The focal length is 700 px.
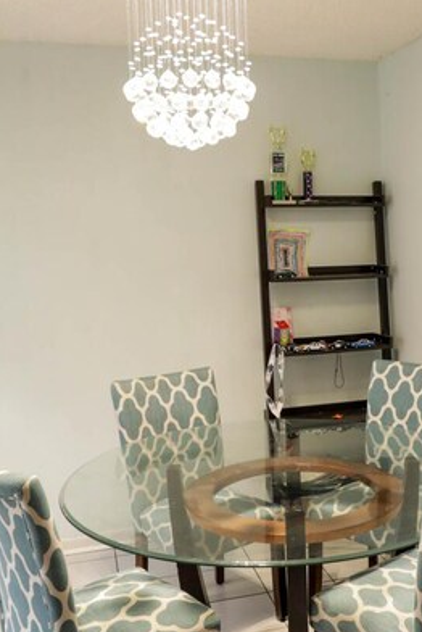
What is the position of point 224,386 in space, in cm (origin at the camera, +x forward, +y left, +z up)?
(372, -9, -37)

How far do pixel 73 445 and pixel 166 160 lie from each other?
1499 mm

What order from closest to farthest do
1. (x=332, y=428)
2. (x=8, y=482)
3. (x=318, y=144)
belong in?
(x=8, y=482) → (x=332, y=428) → (x=318, y=144)

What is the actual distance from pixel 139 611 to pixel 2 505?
1.91 ft

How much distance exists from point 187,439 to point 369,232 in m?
1.52

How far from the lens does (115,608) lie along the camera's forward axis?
210 centimetres

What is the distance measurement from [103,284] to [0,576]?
5.98 ft

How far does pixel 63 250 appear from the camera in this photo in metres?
3.54

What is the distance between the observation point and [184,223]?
3.61 m

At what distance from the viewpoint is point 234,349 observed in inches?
146

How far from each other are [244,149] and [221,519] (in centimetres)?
210

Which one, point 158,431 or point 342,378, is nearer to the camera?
point 158,431

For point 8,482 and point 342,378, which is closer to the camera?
point 8,482

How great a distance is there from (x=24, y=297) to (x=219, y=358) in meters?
1.00

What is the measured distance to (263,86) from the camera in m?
3.61

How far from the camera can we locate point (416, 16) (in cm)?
297

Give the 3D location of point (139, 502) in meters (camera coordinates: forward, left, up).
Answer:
(2.33, 0.22, -0.61)

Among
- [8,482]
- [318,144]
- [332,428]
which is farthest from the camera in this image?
[318,144]

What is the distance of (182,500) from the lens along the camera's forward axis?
90.6 inches

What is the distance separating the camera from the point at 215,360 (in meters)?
3.70

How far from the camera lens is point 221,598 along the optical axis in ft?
9.97

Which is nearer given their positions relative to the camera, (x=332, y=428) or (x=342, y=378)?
(x=332, y=428)

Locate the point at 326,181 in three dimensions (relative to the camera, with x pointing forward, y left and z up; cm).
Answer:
(371, -63, 72)
